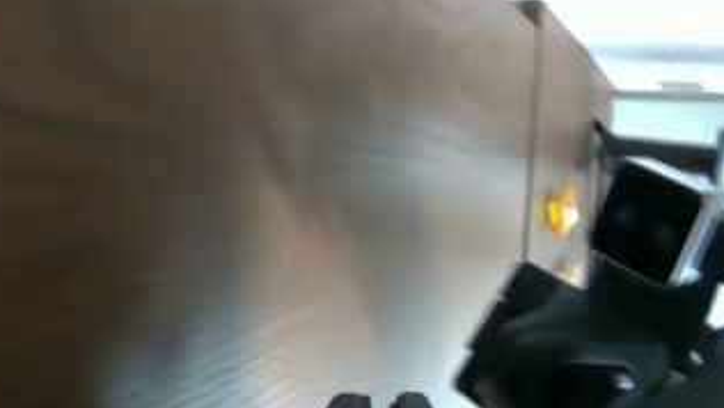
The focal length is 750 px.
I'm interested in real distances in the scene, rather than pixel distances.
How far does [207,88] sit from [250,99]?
1.24 inches

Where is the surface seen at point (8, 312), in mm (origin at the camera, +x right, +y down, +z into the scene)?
(-95, 29, 201)

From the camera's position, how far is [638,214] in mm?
300

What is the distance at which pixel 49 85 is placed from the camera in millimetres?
206

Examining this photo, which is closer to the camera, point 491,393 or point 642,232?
point 491,393

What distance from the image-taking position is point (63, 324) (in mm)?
220

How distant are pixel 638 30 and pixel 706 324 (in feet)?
3.25

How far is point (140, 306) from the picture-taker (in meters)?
0.25

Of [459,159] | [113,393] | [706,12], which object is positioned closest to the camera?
[113,393]

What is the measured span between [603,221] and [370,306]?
0.19m

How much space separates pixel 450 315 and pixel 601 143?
1191 millimetres

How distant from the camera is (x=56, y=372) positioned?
0.720 ft

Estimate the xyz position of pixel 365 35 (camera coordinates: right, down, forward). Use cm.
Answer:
(0.2, -9.5, 41.4)

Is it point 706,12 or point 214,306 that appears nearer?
point 214,306

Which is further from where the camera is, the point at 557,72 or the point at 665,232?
the point at 557,72

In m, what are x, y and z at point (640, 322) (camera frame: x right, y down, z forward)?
(0.112, 0.047, 0.300)

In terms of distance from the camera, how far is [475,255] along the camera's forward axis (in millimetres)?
735

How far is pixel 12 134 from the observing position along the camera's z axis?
196 mm

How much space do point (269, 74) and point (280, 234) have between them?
0.242ft

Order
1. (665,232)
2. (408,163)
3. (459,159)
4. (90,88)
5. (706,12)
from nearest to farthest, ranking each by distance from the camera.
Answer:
1. (90,88)
2. (665,232)
3. (408,163)
4. (459,159)
5. (706,12)

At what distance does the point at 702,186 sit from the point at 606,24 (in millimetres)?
909

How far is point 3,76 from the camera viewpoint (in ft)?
0.63

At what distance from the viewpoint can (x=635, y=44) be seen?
1419 mm
